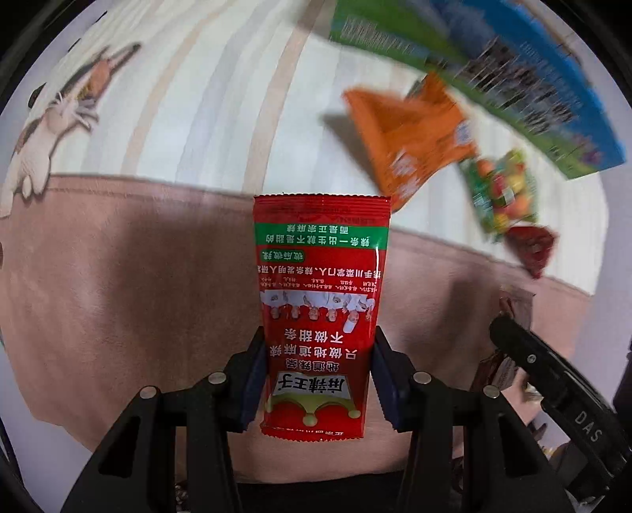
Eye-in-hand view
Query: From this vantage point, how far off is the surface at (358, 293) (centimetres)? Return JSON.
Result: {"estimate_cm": 9.5}
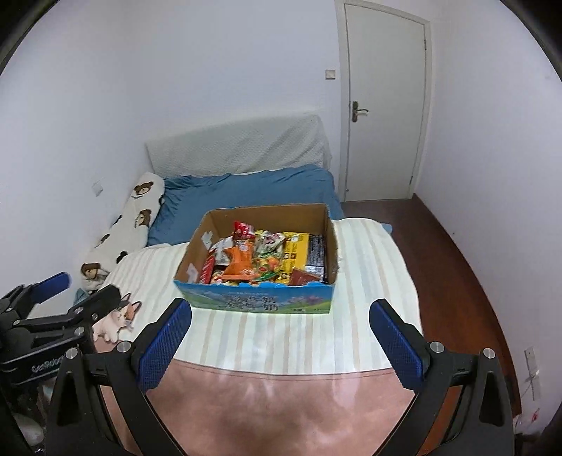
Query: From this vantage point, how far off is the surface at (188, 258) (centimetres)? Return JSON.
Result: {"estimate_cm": 49.5}
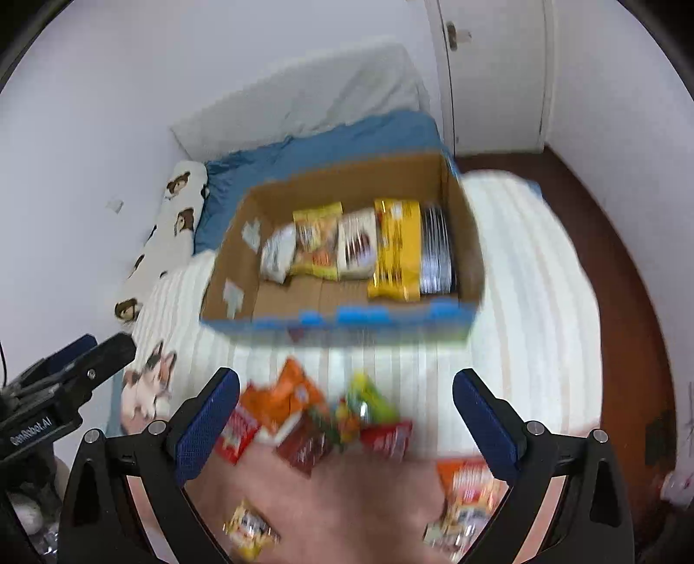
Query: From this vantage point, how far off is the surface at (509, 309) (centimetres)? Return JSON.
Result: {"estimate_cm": 30.7}
